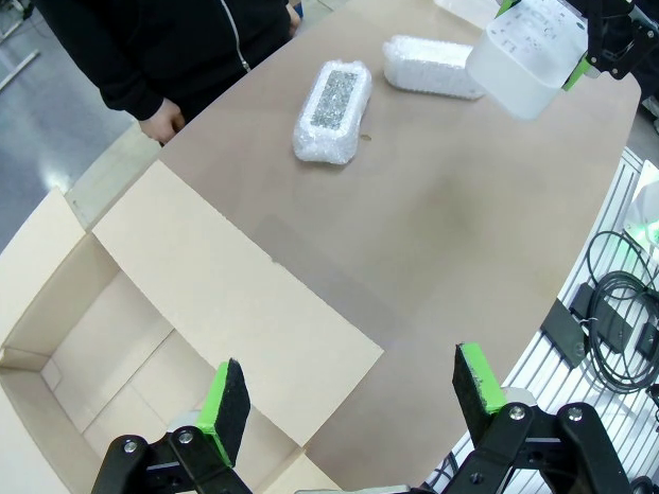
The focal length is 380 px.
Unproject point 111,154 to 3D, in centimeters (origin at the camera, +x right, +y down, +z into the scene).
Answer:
(-104.2, -44.8, 160.1)

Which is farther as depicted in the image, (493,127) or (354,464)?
(493,127)

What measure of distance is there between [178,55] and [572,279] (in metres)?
0.806

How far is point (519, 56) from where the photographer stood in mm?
222

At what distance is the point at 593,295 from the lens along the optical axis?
0.584 meters

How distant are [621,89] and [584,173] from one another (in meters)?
0.290

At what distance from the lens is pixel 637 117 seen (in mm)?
1557

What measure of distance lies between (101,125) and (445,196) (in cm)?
179.9

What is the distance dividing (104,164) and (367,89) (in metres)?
1.554

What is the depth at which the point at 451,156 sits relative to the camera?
1.756 feet

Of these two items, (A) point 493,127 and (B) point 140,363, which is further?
(A) point 493,127

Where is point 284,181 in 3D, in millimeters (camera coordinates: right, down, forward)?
(-62, -91, 530)

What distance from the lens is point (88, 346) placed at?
45.9 centimetres

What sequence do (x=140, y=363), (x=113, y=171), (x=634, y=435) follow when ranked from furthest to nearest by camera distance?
1. (x=113, y=171)
2. (x=634, y=435)
3. (x=140, y=363)

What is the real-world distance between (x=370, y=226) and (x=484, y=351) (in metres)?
0.221

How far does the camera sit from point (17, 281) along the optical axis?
385 millimetres

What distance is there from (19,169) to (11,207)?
0.763 ft

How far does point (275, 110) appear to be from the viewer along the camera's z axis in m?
0.572

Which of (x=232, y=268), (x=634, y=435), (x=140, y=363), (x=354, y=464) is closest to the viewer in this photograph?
(x=232, y=268)

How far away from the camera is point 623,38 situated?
0.621 feet

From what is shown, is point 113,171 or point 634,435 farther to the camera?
point 113,171

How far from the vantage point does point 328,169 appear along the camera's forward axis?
53.4 cm

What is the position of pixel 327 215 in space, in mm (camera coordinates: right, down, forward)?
(-3, -42, 511)
